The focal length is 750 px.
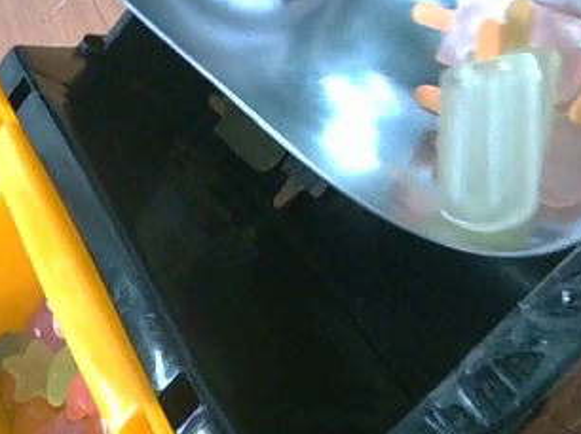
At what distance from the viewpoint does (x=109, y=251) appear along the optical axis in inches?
5.25

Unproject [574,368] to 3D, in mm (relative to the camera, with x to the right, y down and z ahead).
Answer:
(31, 17, 84)

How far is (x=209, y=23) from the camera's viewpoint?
0.470 ft

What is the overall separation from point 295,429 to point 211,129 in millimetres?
128

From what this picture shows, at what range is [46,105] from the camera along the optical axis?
159mm

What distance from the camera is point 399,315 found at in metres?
0.18

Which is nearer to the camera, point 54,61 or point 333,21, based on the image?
point 333,21

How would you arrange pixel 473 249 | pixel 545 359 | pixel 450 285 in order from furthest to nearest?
1. pixel 450 285
2. pixel 473 249
3. pixel 545 359

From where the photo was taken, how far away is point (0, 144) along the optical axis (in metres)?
0.16

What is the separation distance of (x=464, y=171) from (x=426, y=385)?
0.226ft

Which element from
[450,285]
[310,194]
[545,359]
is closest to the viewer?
[545,359]

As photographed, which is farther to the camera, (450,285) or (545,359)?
(450,285)

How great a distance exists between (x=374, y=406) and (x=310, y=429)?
34 mm

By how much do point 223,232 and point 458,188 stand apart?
0.07 m

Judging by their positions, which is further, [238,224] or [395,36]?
[238,224]

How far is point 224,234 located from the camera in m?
0.18

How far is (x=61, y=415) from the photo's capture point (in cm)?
23.2

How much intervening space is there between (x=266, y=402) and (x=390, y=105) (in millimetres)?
54

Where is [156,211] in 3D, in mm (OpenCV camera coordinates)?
(-28, -1, 154)

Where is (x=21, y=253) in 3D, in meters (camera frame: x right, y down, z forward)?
(-0.088, 0.012, 0.238)

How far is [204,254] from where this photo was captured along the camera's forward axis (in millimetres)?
155

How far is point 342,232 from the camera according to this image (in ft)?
0.64

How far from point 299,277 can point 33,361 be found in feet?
0.35
